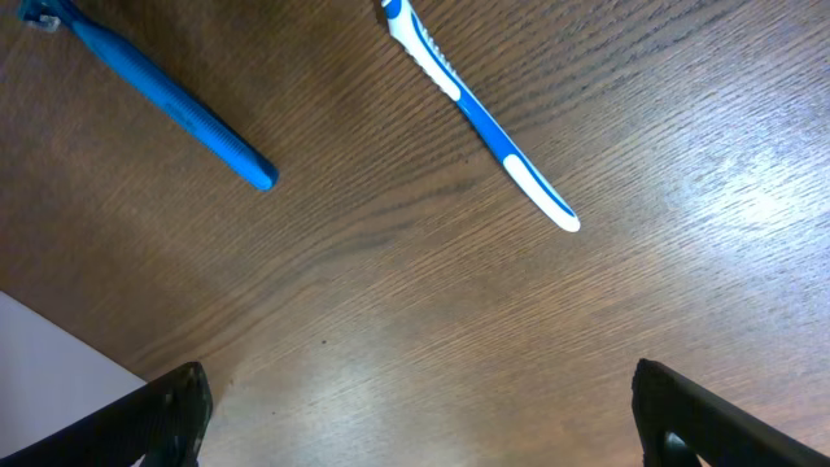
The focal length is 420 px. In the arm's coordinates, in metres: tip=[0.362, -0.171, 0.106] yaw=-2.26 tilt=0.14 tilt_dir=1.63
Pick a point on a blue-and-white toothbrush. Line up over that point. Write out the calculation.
Blue-and-white toothbrush: at (407, 30)
Spot straight below the gripper: (437, 184)
Offset right in the image ≈ -0.012 m
Offset up in the image ≈ 0.065 m
Image right, in the arm's axes = (cos(yaw), sin(yaw)) = (cos(-2.26), sin(-2.26)) = (-0.636, -0.772)
Image up, in the arm's axes = (-sin(yaw), cos(yaw)) = (0.772, -0.636)
Move = offset right * image right + offset up * image up = -0.012 * (-0.636, -0.772) + 0.065 * (0.772, -0.636) = (0.058, -0.032) m
Goal = tip + move = (0.362, -0.171) + (0.058, -0.032) = (0.420, -0.203) m
Distance to move = sqrt(0.058^2 + (-0.032)^2) = 0.066 m
Lined up already (within 0.02 m)? 0.066 >= 0.02, so no
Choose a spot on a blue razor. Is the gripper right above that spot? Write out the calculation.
Blue razor: at (249, 164)
Spot straight below the gripper: (437, 184)
Offset right in the image ≈ -0.084 m
Offset up in the image ≈ 0.010 m
Image right, in the arm's axes = (cos(yaw), sin(yaw)) = (cos(-2.26), sin(-2.26)) = (-0.636, -0.772)
Image up, in the arm's axes = (-sin(yaw), cos(yaw)) = (0.772, -0.636)
Move = offset right * image right + offset up * image up = -0.084 * (-0.636, -0.772) + 0.010 * (0.772, -0.636) = (0.061, 0.058) m
Goal = tip + move = (0.362, -0.171) + (0.061, 0.058) = (0.423, -0.113) m
Distance to move = sqrt(0.061^2 + 0.058^2) = 0.084 m
Lined up (within 0.02 m)? 0.084 >= 0.02, so no
